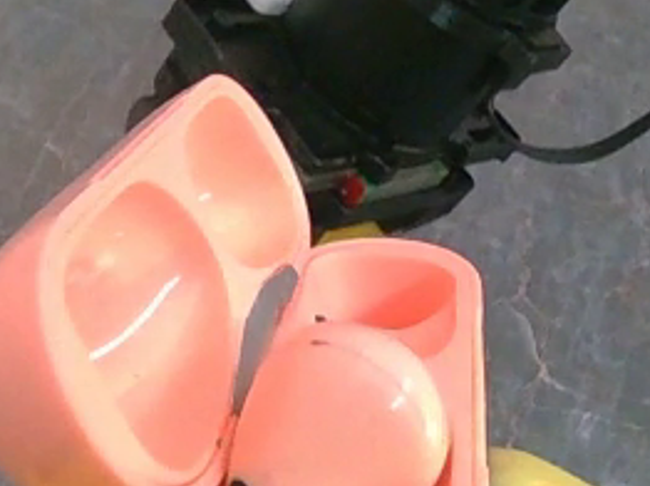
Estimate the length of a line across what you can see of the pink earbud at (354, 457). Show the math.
Actual size ≈ 1.4 cm
Edge pixels: (238, 431), (439, 476)
Size in pixels = √((439 − 238)² + (476 − 431)²) = 206 px
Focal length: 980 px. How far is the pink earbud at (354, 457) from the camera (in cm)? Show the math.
Distance = focal length × actual size / size in pixels = 980 × 1.4 / 206 = 6.7 cm
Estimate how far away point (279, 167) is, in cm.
10.7
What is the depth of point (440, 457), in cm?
6.6
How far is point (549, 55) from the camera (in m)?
0.245
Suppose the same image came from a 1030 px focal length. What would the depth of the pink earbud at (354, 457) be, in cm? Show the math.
Distance = focal length × actual size / size in pixels = 1030 × 1.4 / 206 = 7.0 cm
